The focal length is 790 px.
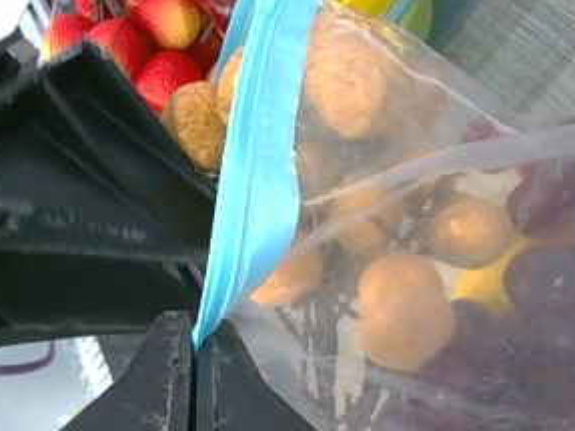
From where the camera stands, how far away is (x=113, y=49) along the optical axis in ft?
1.437

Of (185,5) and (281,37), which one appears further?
(185,5)

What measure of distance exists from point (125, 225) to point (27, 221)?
1.03 inches

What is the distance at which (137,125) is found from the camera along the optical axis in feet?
0.715

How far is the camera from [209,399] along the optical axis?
98mm

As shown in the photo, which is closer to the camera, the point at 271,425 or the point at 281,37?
the point at 271,425

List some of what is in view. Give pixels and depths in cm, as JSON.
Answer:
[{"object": "zipper", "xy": [253, 141], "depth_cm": 14.1}]

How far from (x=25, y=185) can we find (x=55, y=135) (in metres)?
0.019

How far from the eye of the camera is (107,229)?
0.651 feet

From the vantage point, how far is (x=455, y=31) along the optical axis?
426mm

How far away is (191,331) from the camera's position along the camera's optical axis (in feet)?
0.423

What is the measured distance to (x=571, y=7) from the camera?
0.385 m

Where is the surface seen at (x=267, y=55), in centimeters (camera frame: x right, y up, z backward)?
(-0.4, 3.1, -15.4)

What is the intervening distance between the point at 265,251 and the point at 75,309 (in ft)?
0.360

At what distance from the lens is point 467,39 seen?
42.2 cm

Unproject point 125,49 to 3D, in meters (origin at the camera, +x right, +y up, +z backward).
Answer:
(-0.093, 0.094, -0.442)

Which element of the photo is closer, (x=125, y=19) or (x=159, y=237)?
(x=159, y=237)

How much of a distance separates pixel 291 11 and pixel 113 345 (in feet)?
1.523
